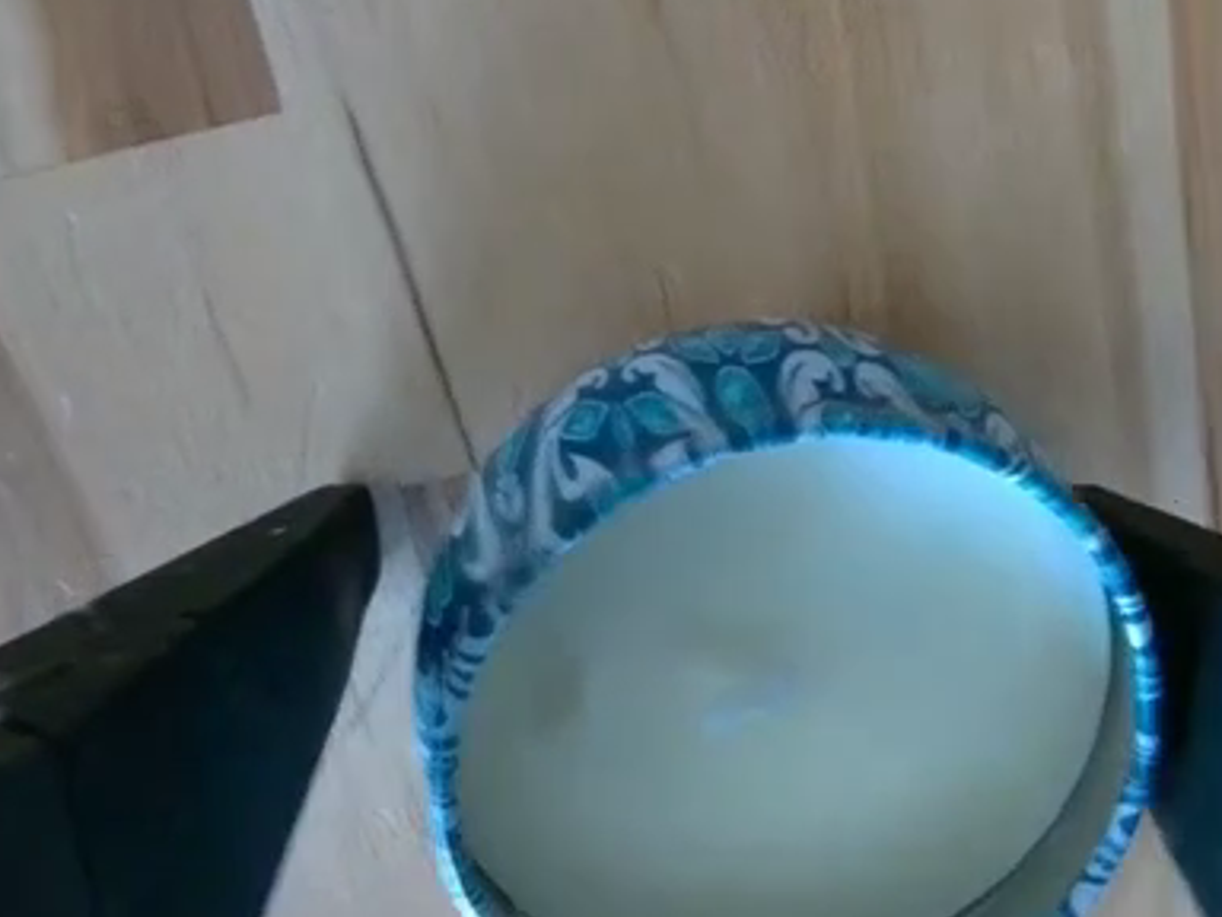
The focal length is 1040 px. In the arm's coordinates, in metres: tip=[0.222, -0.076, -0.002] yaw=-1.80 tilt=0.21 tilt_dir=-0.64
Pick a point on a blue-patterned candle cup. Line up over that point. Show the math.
Blue-patterned candle cup: at (781, 647)
Spot straight below the gripper: (716, 552)
Error right in the picture ~ 0.001 m
Error up in the picture ~ 0.000 m
Picture right, in the arm's axes = (cos(yaw), sin(yaw)) = (cos(-1.80), sin(-1.80)) = (-0.227, -0.974)
Picture up, in the arm's axes = (-sin(yaw), cos(yaw)) = (0.974, -0.227)
Move = error right * picture right + error up * picture up = 0.001 * (-0.227, -0.974) + 0.000 * (0.974, -0.227) = (0.000, -0.001) m
New position = tip + move = (0.222, -0.076) + (0.000, -0.001) = (0.222, -0.077) m
Distance to move = sqrt(0.000**2 + (-0.001)**2) = 0.001 m
Lined up already (within 0.02 m)? 0.001 < 0.02, so yes
